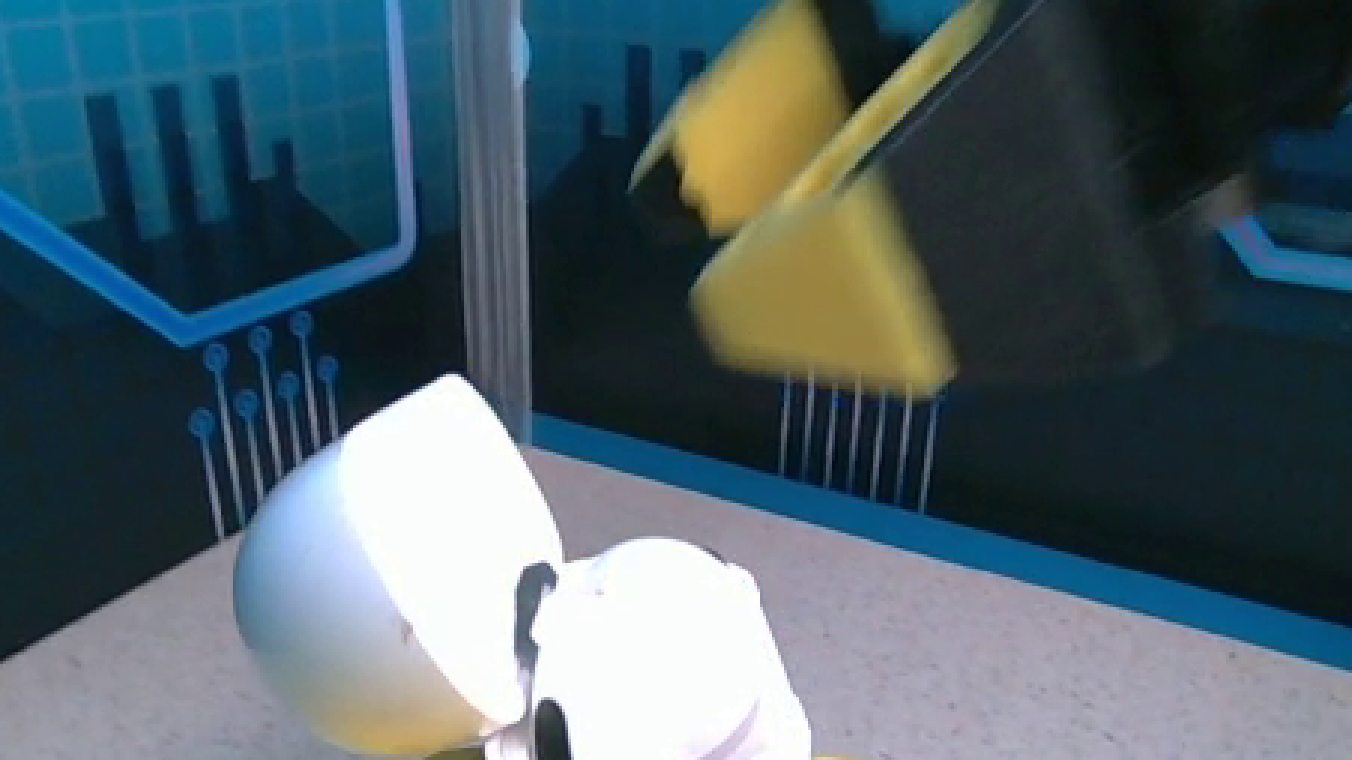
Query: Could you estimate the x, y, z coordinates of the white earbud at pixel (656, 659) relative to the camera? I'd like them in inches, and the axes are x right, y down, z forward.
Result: 0.0, 0.6, 3.0
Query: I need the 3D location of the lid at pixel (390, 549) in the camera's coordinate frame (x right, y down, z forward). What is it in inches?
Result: -0.6, 0.4, 2.9
